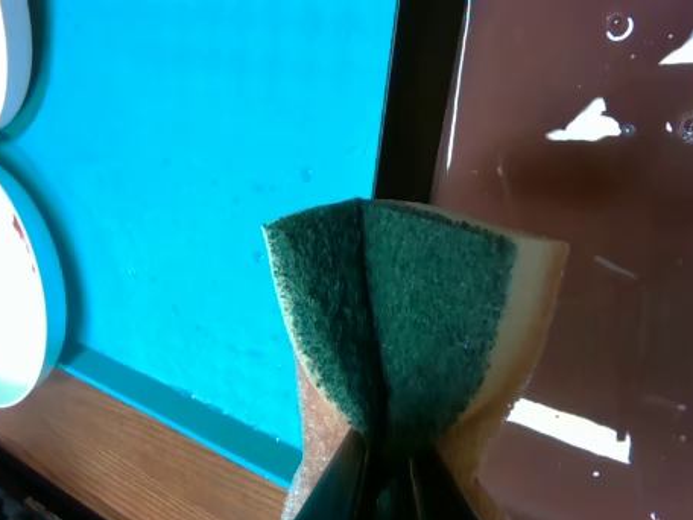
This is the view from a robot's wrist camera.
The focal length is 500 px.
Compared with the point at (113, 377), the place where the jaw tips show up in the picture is lower.
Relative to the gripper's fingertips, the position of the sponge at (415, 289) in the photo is higher.
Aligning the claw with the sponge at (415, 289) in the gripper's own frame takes 1 centimetre to the right and 3 centimetres up.
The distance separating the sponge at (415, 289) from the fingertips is 3 centimetres.
